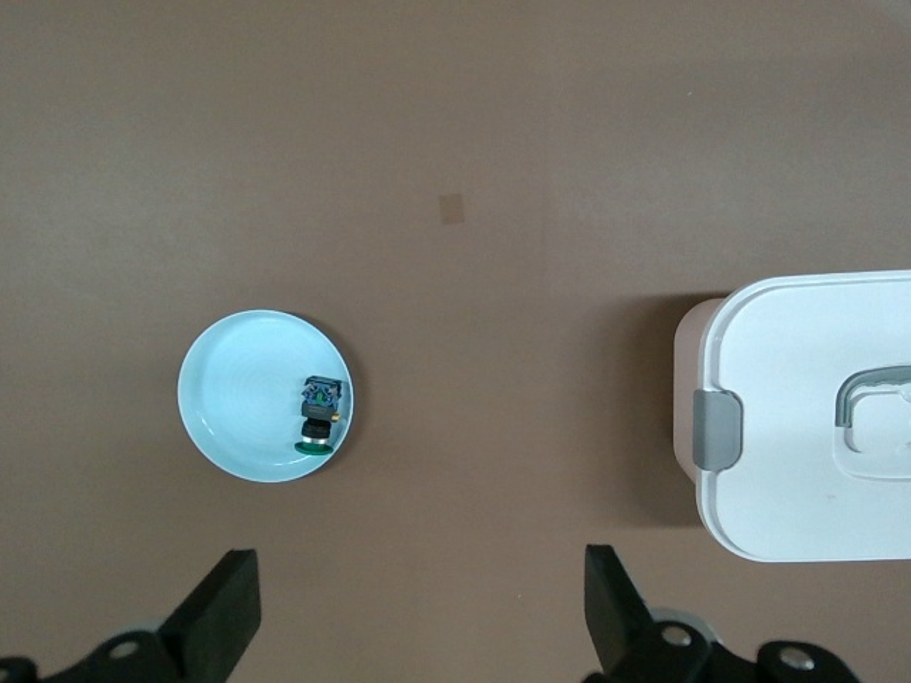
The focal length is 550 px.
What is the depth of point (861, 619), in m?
0.616
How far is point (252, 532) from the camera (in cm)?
61.4
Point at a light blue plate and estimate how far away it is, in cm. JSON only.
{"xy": [248, 366], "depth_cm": 58.8}
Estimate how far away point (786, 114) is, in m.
0.548
